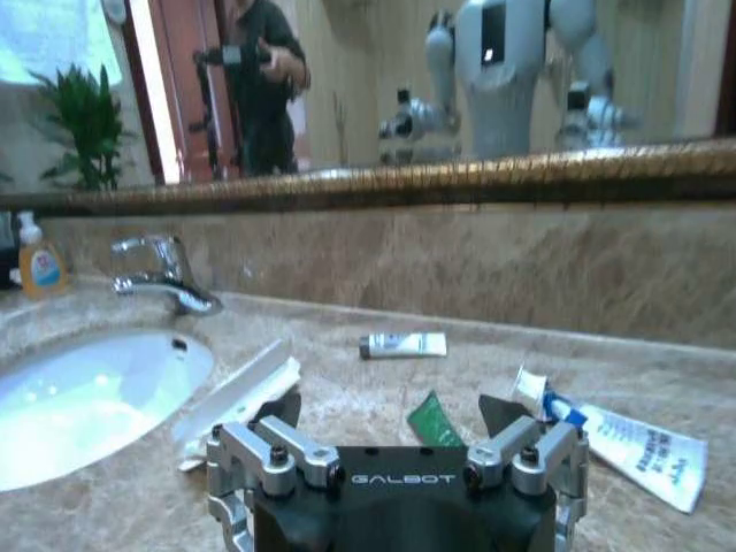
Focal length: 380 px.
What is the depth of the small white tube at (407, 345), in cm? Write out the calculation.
Physical size ≈ 10.4 cm
Edges: (368, 345), (446, 345)
Size in pixels = 446 - 368 = 78 px
Distance = focal length · physical size / size in pixels = 380 · 10.4 / 78 = 50.7 cm
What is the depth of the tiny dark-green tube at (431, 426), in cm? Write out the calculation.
Physical size ≈ 3.5 cm
Edges: (416, 435), (447, 418)
Size in pixels = √((447 - 416)² + (435 - 418)²) = 35 px
Distance = focal length · physical size / size in pixels = 380 · 3.5 / 35 = 38.0 cm
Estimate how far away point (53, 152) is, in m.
1.304
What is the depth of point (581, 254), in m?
0.451
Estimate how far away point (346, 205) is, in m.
0.600
